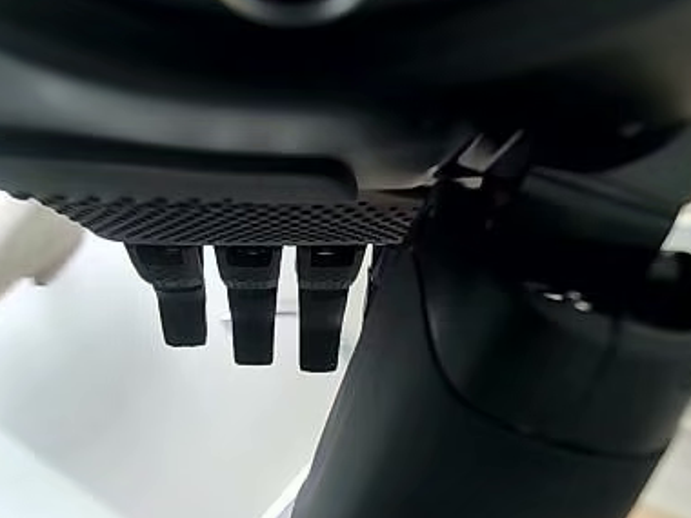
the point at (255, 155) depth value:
2.5 inches
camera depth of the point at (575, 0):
2.1 inches
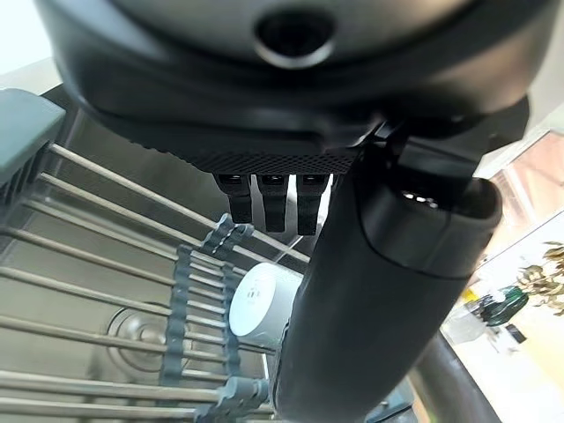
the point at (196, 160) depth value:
3.2 inches
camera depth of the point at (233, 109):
2.1 inches
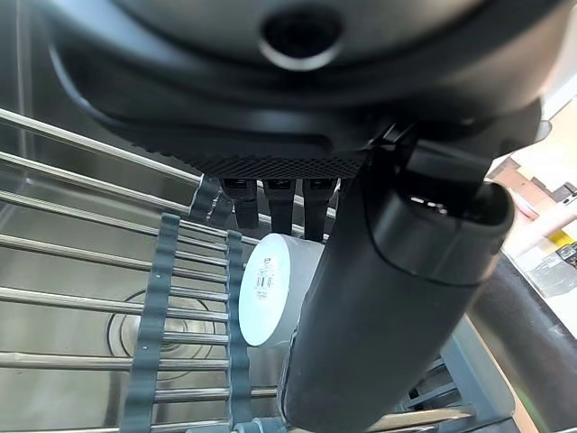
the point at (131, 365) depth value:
6.2 inches
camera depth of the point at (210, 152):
2.5 inches
